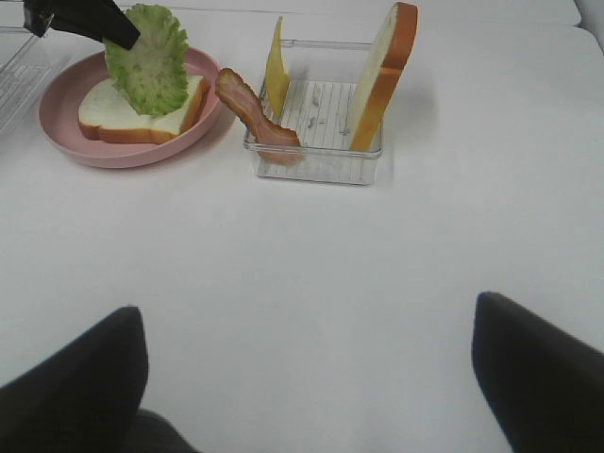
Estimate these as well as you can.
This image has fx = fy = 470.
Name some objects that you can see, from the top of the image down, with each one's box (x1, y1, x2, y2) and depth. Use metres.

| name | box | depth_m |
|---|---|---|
| bread slice | [348, 2, 418, 151] | 0.405 |
| yellow cheese slice | [265, 17, 289, 118] | 0.531 |
| pink plate | [39, 48, 220, 168] | 0.545 |
| bacon strip | [215, 68, 302, 165] | 0.437 |
| bread slice | [78, 76, 210, 143] | 0.513 |

